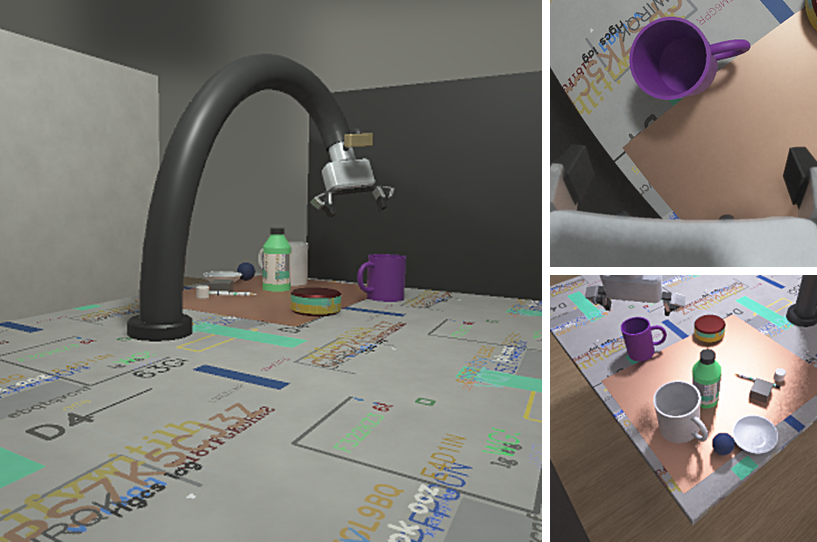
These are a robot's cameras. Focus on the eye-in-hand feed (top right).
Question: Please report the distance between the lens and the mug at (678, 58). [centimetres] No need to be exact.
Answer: 28 cm

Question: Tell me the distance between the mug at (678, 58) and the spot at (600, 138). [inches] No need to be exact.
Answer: 6 in

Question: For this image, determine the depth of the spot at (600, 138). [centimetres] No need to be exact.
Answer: 32 cm

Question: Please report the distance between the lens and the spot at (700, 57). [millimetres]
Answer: 271 mm

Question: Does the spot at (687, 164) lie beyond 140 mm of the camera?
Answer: Yes

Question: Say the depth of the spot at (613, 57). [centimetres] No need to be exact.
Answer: 30 cm

